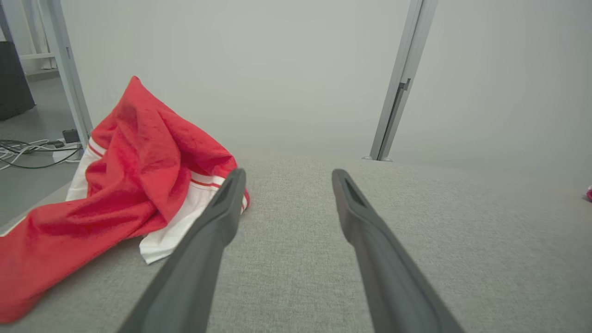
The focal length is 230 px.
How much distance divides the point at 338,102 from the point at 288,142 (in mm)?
206

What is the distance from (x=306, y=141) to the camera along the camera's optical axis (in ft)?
2.491

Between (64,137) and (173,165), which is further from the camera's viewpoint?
(64,137)

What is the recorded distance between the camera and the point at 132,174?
0.236 m

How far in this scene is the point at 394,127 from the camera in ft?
2.376

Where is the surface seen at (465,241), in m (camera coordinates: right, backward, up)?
(0.206, -0.266, -0.097)

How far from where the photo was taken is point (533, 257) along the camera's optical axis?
0.251m

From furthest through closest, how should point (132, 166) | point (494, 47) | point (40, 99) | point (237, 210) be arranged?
point (40, 99) → point (494, 47) → point (132, 166) → point (237, 210)

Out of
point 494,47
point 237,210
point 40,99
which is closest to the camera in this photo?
point 237,210

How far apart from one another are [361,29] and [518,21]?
1.374 feet

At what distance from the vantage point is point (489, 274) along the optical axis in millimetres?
229

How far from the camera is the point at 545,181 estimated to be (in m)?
0.451

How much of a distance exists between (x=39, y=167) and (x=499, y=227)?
162.5 cm

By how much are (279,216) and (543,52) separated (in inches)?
34.20

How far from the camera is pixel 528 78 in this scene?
2.052ft

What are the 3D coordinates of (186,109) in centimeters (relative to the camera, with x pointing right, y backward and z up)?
(-34.8, -72.8, 16.7)

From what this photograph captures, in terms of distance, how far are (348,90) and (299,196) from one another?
1.526 ft

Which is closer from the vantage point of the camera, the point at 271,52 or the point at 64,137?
the point at 271,52

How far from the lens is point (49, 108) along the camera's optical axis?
1561 millimetres

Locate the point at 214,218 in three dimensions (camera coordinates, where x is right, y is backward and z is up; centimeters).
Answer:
(-2.6, -7.4, -1.9)

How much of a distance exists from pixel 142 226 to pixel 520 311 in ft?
1.213

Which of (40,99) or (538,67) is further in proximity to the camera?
(40,99)

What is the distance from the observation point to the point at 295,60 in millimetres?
644
